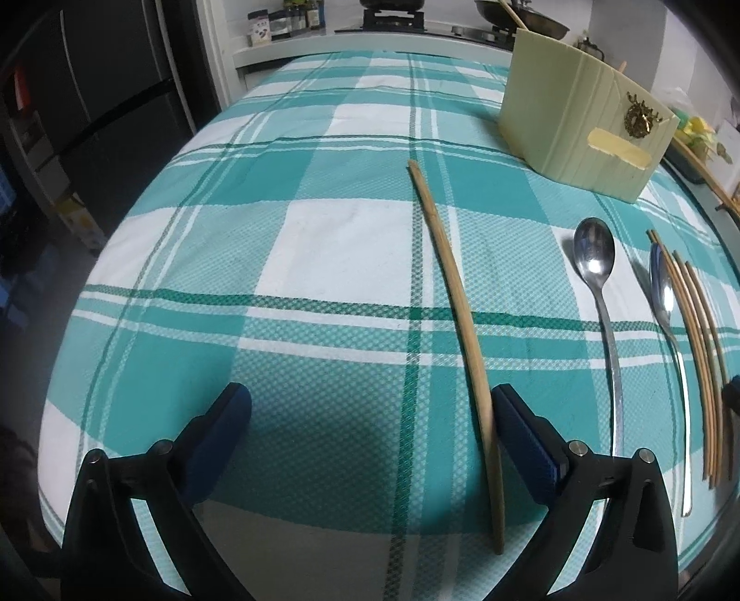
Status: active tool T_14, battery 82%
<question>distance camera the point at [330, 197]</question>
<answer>about 17.5cm</answer>
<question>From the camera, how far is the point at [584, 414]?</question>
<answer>about 10.0cm</answer>
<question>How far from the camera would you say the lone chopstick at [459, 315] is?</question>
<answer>about 12.8cm</answer>
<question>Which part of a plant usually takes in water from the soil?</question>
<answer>The roots usually take in water from the soil.</answer>
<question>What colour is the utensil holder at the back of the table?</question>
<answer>It is pale yellow.</answer>
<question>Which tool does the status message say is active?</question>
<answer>Tool T_14</answer>
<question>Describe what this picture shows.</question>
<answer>A gripper reaches over a kitchen table where a single chopstick lies near two spoons, more chopsticks and a utensil holder.</answer>
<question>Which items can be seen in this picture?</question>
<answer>There are chopsticks, two metal spoons, a pale yellow holder, a checked tablecloth, pans on a stove and a gripper's two fingers.</answer>
